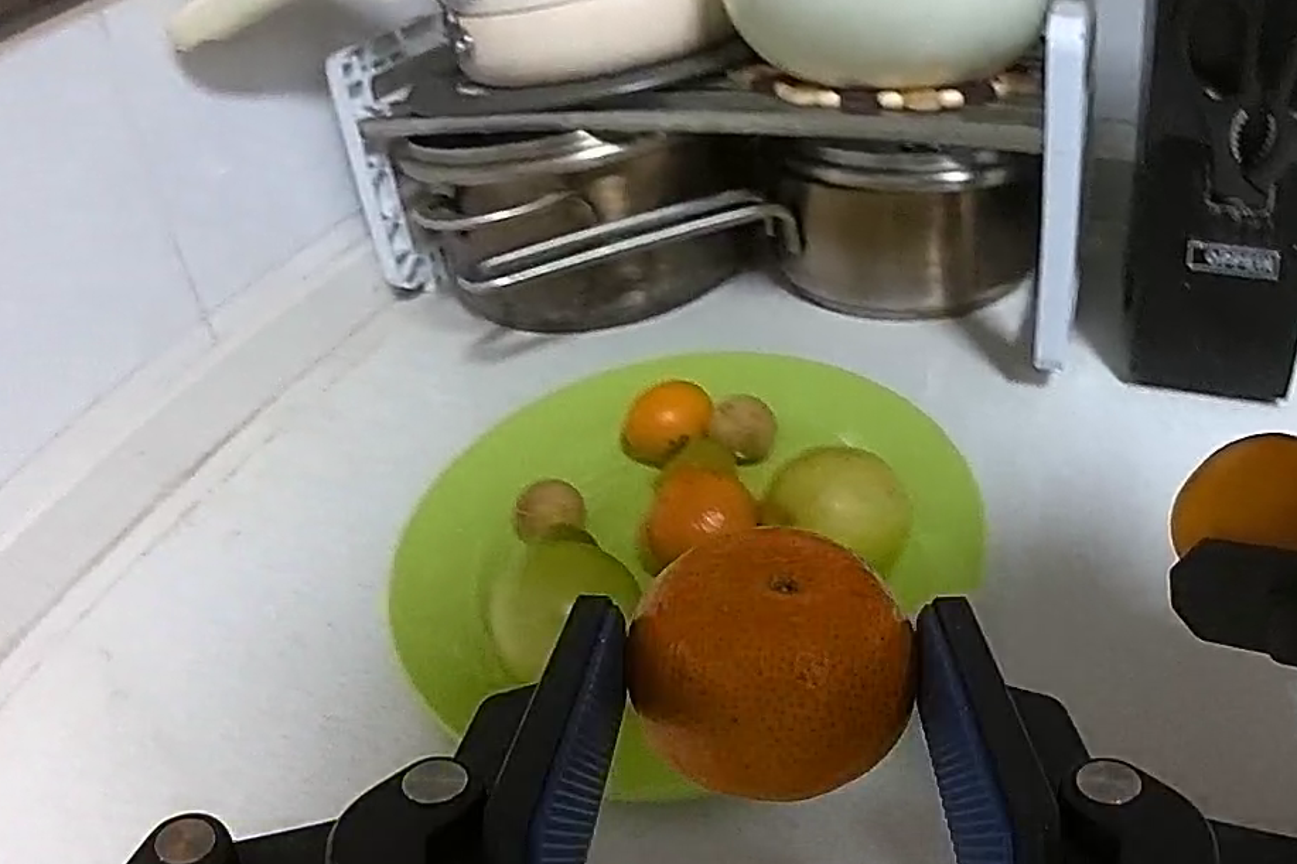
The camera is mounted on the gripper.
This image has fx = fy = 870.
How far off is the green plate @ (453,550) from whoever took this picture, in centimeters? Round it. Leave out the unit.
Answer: 32
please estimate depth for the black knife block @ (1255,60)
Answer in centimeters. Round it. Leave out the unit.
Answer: 27
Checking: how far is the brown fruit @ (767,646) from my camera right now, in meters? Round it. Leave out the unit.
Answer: 0.11
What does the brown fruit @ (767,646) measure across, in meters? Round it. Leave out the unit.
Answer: 0.04
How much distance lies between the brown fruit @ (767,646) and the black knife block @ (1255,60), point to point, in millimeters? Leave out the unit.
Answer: 289
